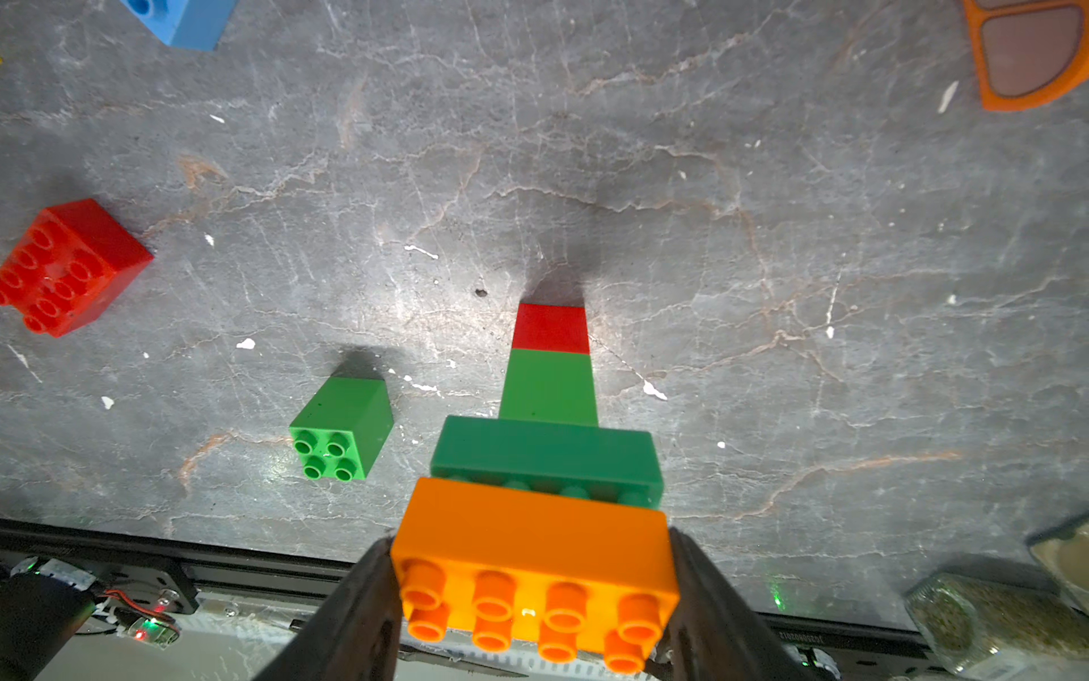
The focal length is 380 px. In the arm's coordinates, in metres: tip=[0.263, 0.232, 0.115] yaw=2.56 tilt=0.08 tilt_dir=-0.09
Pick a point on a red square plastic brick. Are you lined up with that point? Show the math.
Red square plastic brick: at (550, 327)
Going straight down, the gripper lands at: (536, 557)
Offset right in the picture ≈ 0.000 m
Offset up in the picture ≈ 0.014 m
Picture right, in the arm's axes = (cos(yaw), sin(yaw)) = (cos(2.56), sin(2.56)) = (-0.836, 0.549)
Picture up, in the arm's axes = (-sin(yaw), cos(yaw)) = (-0.549, -0.836)
Move = offset right * picture right + offset up * picture up = 0.000 * (-0.836, 0.549) + 0.014 * (-0.549, -0.836) = (-0.008, -0.012) m
Target = tip + move = (0.263, 0.232) + (-0.008, -0.012) = (0.255, 0.220) m
Distance to move = sqrt((-0.008)^2 + (-0.012)^2) = 0.014 m
Lined up (within 0.02 m)? 0.014 < 0.02, so yes
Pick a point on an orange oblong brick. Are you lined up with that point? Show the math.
Orange oblong brick: at (561, 545)
Going straight down, the gripper lands at: (536, 557)
Offset right in the picture ≈ 0.006 m
Offset up in the picture ≈ 0.010 m
Picture right, in the arm's axes = (cos(yaw), sin(yaw)) = (cos(2.56), sin(2.56)) = (-0.836, 0.549)
Picture up, in the arm's axes = (-sin(yaw), cos(yaw)) = (-0.549, -0.836)
Move = offset right * picture right + offset up * picture up = 0.006 * (-0.836, 0.549) + 0.010 * (-0.549, -0.836) = (-0.011, -0.005) m
Target = tip + move = (0.263, 0.232) + (-0.011, -0.005) = (0.252, 0.227) m
Distance to move = sqrt((-0.011)^2 + (-0.005)^2) = 0.012 m
Lined up (within 0.02 m)? 0.012 < 0.02, so yes
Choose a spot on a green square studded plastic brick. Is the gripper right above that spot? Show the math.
Green square studded plastic brick: at (342, 427)
Going straight down, the gripper lands at: (536, 557)
Offset right in the picture ≈ -0.097 m
Offset up in the picture ≈ -0.031 m (measured in the arm's xy plane; from this camera angle, the point appears above the landing spot)
Picture right, in the arm's axes = (cos(yaw), sin(yaw)) = (cos(2.56), sin(2.56)) = (-0.836, 0.549)
Picture up, in the arm's axes = (-sin(yaw), cos(yaw)) = (-0.549, -0.836)
Move = offset right * picture right + offset up * picture up = -0.097 * (-0.836, 0.549) + (-0.031) * (-0.549, -0.836) = (0.098, -0.027) m
Target = tip + move = (0.263, 0.232) + (0.098, -0.027) = (0.361, 0.205) m
Distance to move = sqrt(0.098^2 + (-0.027)^2) = 0.102 m
Lined up (within 0.02 m)? 0.102 >= 0.02, so no
